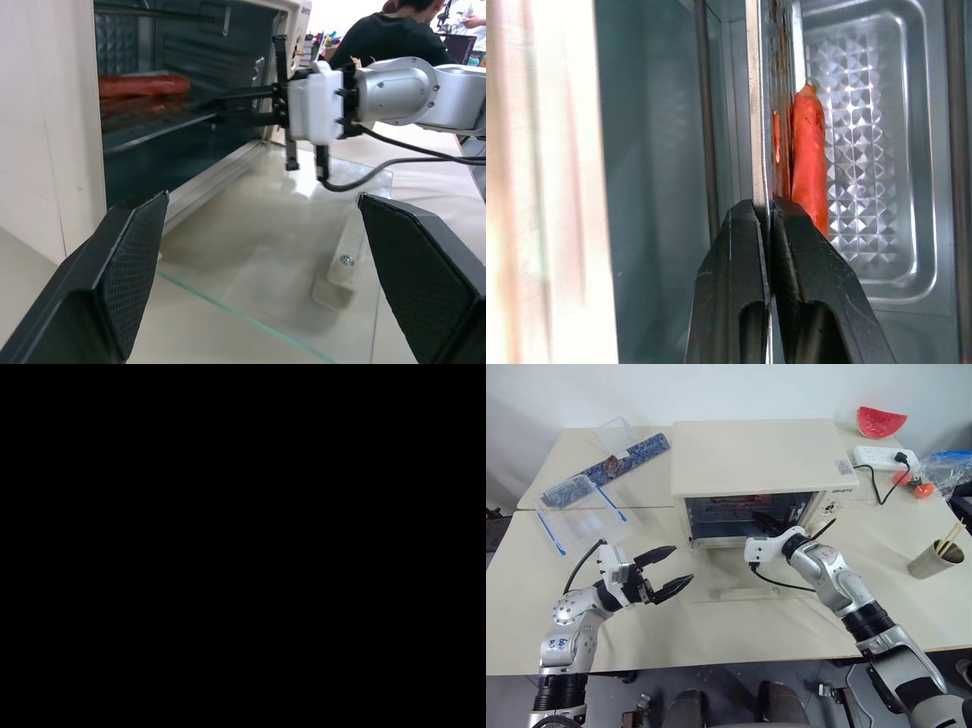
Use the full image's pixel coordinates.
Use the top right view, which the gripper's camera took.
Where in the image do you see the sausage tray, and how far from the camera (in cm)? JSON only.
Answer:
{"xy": [764, 112], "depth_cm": 8.4}

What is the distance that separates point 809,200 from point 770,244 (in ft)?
0.159

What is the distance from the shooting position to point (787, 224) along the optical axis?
0.241ft

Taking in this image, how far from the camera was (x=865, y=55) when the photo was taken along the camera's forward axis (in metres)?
0.269

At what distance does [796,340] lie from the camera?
0.061 meters

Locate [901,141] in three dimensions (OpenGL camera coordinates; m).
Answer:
(0.152, 0.035, -0.256)

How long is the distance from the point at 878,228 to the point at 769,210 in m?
0.226

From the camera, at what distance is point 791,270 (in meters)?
0.065

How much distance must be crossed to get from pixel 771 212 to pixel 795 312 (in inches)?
1.12

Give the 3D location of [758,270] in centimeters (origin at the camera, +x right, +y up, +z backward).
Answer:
(0.7, -1.9, -6.3)

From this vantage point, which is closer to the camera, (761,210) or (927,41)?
(761,210)

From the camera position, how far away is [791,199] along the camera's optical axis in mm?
125

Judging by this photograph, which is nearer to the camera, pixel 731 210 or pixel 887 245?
pixel 731 210

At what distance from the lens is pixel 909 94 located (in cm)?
24.6

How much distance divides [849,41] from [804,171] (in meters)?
0.208

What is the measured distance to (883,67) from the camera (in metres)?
0.260

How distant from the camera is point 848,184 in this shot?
0.280 m
